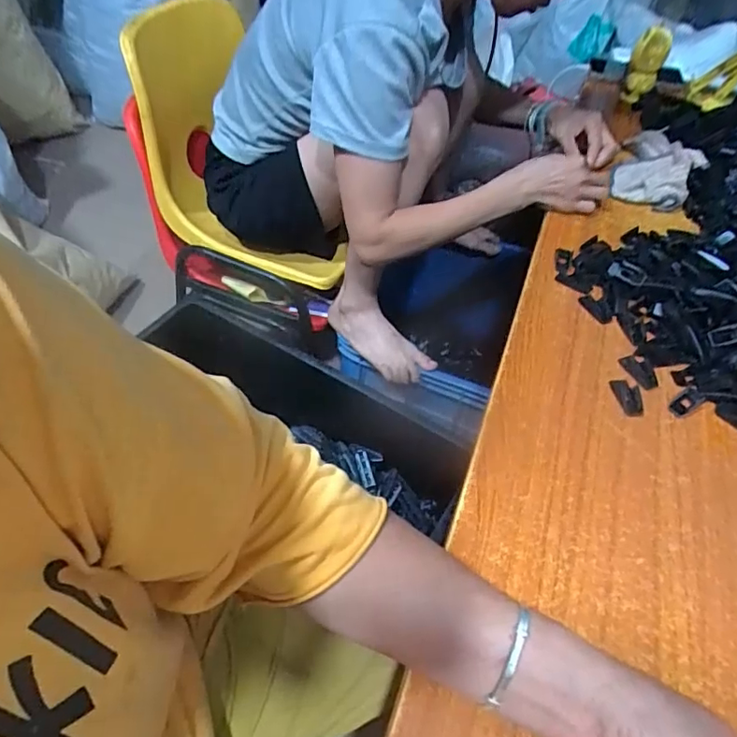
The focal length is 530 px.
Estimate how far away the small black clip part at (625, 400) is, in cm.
50.7
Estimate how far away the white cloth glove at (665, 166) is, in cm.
77.6
